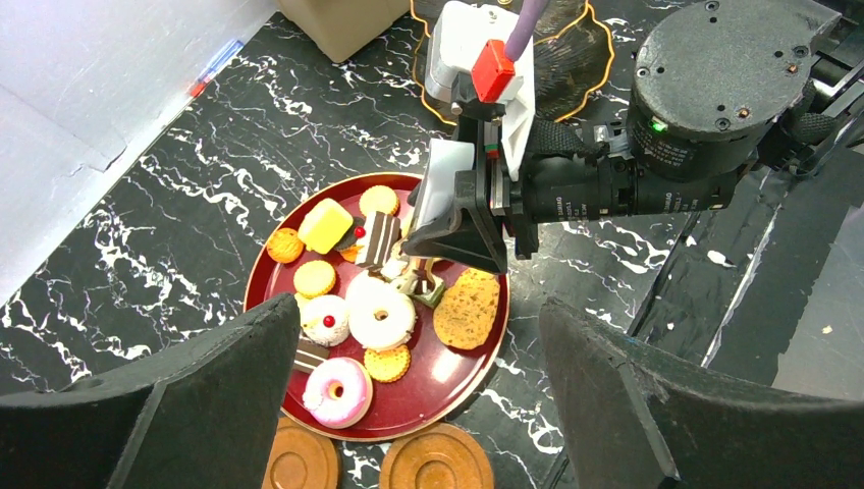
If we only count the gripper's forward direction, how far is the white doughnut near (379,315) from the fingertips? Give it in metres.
0.163 metres
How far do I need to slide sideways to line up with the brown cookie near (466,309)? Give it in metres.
0.046 metres to the right
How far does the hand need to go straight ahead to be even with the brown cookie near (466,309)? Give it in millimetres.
160 millimetres
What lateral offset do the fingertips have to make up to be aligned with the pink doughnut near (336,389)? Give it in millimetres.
89 millimetres to the left
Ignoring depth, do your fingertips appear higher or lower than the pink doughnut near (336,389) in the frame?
higher
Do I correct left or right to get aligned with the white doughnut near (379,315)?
left
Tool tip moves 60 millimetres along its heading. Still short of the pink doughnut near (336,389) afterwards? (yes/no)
yes
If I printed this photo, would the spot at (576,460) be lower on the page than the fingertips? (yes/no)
yes
